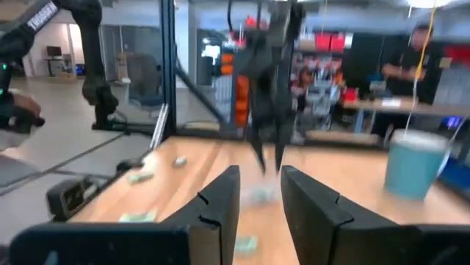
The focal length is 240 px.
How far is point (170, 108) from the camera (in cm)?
75.3
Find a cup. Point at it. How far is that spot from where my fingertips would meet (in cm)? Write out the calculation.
Where the fingertips would meet: at (259, 174), depth ≈ 10.9 cm
Cup: at (418, 153), depth ≈ 45.8 cm
Ahead = object depth - fingertip depth = 45.8 - 10.9 = 34.9 cm
Right of the fingertips ≈ 34.5 cm
Down from the fingertips ≈ 2.0 cm
Distance = √(ahead² + right² + down²) = √(34.9² + 34.5² + 2.0²) = 49.1 cm
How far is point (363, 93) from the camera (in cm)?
217.9
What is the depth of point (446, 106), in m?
2.091
